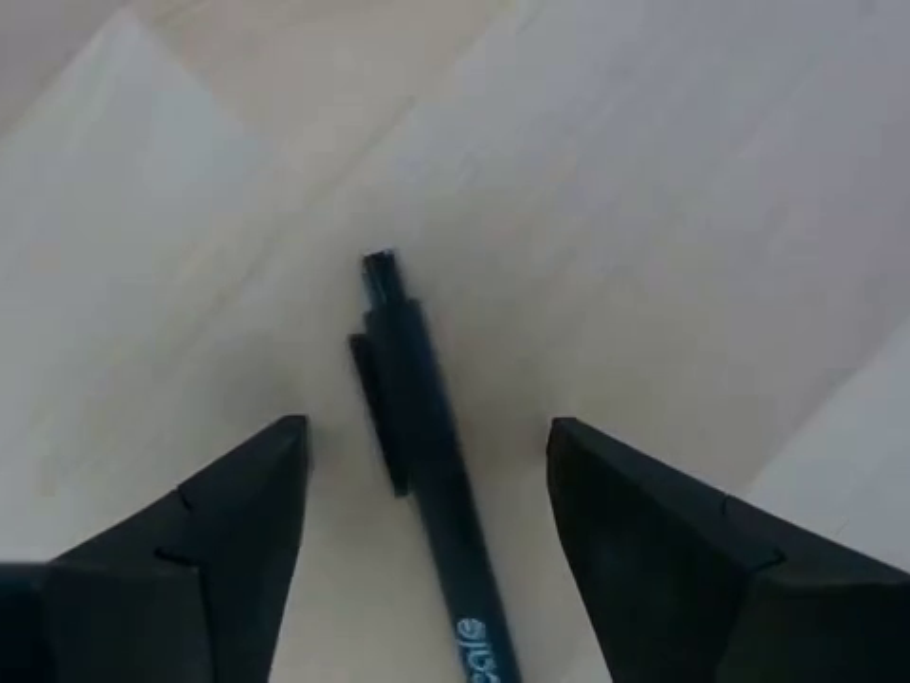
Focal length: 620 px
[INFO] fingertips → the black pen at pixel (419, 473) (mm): 4
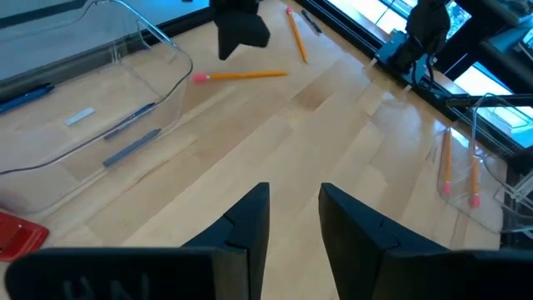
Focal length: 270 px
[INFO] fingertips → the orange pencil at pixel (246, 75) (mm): 437
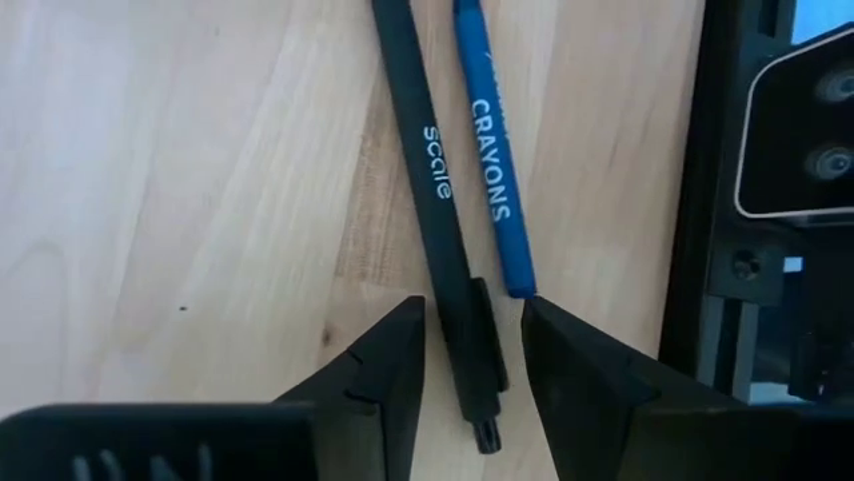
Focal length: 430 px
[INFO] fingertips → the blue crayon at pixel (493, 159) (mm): 41
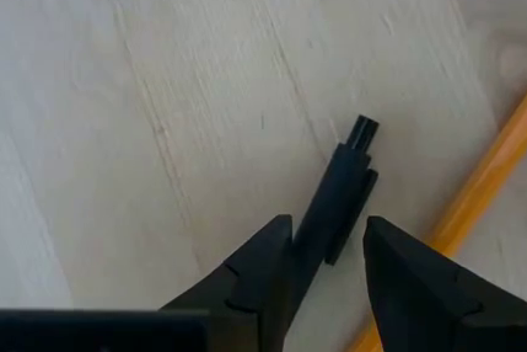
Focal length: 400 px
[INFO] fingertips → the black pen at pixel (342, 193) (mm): 12
